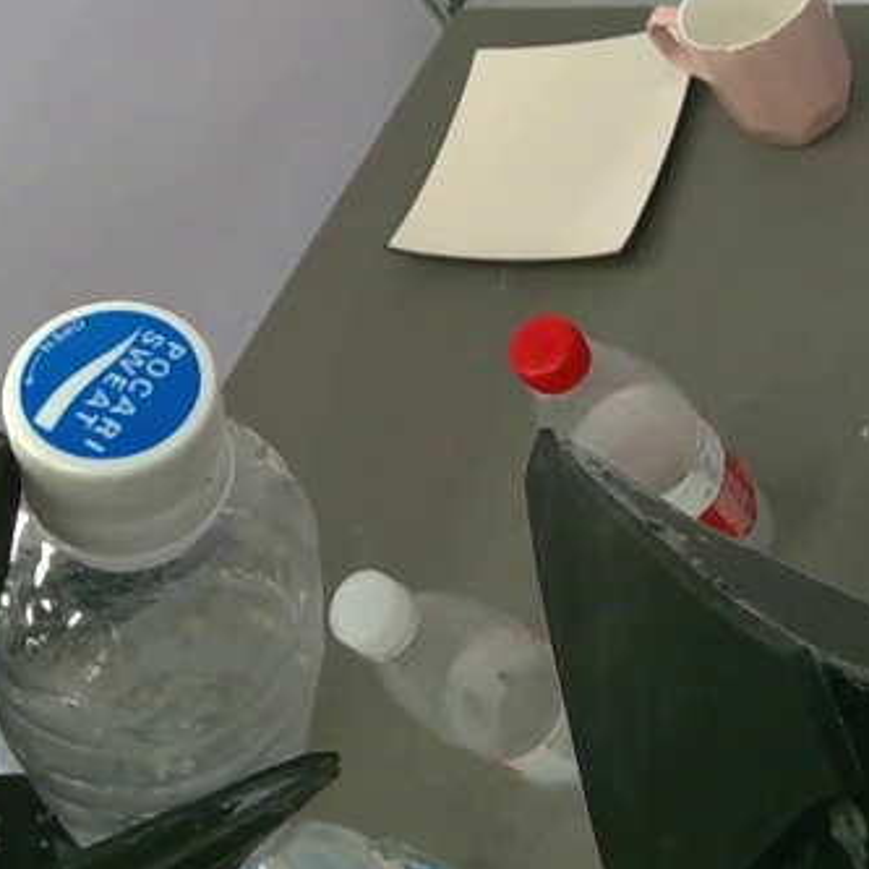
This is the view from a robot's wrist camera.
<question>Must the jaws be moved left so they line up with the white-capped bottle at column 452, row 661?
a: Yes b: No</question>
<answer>b</answer>
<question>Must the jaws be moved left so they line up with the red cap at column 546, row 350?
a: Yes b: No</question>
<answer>b</answer>
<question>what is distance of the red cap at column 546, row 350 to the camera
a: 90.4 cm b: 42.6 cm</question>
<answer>b</answer>
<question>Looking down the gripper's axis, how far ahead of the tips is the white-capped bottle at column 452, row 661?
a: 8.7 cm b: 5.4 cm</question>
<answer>a</answer>
